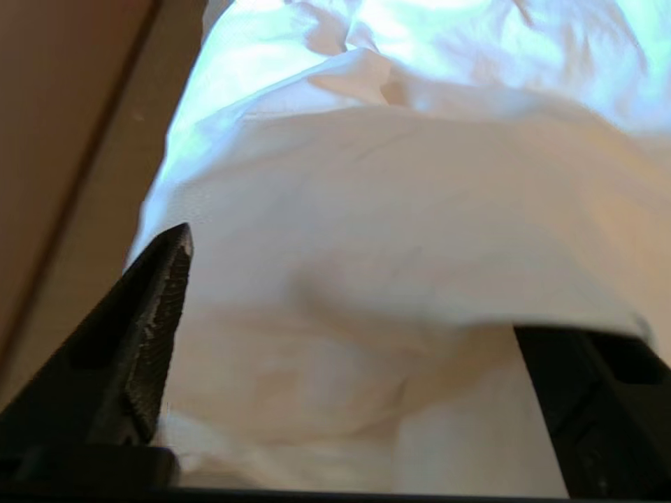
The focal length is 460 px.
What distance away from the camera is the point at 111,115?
1.530 metres

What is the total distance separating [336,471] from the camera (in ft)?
1.058

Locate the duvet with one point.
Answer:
(412, 209)

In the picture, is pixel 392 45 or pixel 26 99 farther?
pixel 26 99

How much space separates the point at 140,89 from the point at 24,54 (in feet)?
1.578

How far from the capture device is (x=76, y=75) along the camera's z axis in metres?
1.362

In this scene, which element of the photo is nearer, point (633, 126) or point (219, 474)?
point (219, 474)

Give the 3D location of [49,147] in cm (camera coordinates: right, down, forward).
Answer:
(-81.7, -29.9, 124.0)

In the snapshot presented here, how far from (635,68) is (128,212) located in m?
1.231

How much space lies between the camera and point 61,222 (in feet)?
4.182

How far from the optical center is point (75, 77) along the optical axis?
1.355m

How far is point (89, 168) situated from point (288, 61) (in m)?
1.138

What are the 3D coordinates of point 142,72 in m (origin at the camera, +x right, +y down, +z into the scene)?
(-0.722, -0.674, 1.661)

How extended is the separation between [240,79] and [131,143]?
1.100m

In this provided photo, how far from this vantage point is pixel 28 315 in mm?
1125

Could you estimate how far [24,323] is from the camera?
1112mm

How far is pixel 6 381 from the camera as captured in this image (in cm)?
103.8

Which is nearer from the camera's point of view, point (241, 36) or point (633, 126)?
point (633, 126)
